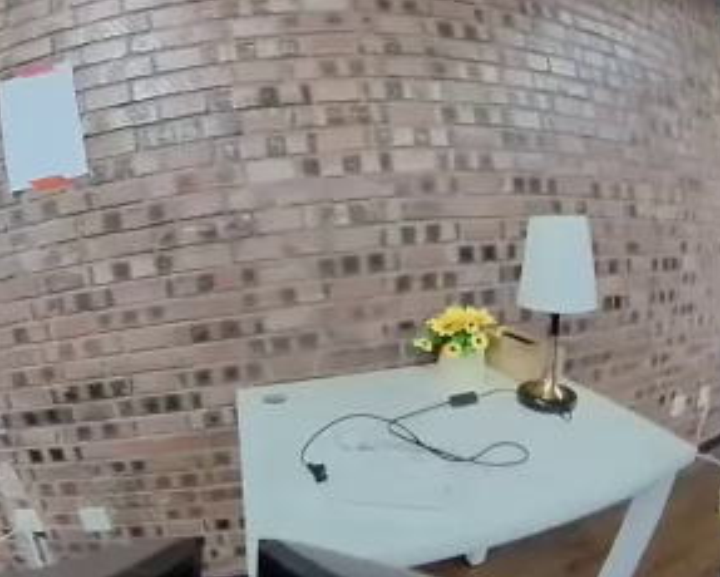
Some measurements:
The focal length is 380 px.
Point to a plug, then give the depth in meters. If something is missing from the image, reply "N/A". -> column 312, row 467, 0.569 m
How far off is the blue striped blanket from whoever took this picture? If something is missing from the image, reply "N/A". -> N/A
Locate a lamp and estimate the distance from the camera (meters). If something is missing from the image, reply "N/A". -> column 558, row 297, 0.732 m
